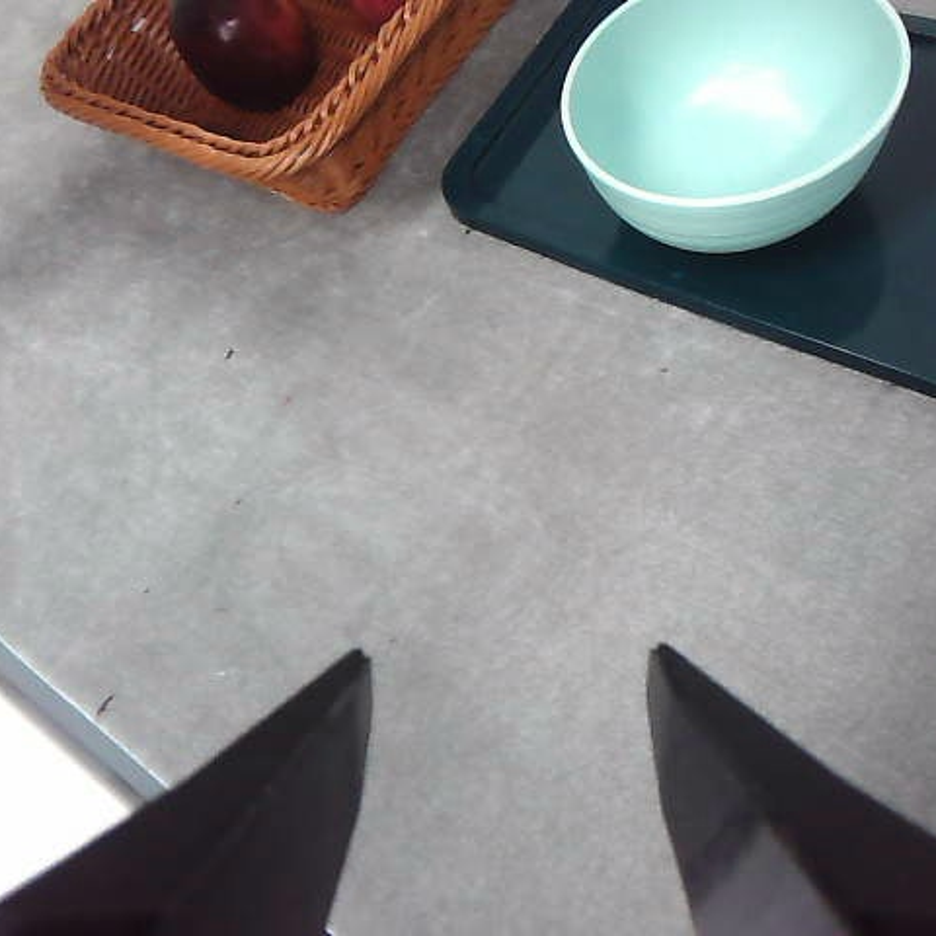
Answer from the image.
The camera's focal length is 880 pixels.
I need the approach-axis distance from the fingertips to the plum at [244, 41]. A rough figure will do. To be level with the plum at [244, 41], the gripper must still advance 36 cm.
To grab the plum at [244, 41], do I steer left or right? To reach the plum at [244, 41], the hand has to go left.
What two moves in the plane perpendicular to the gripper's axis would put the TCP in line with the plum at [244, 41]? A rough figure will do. To center the plum at [244, 41] on the tool axis, the gripper moves 12 cm to the left and 11 cm up.
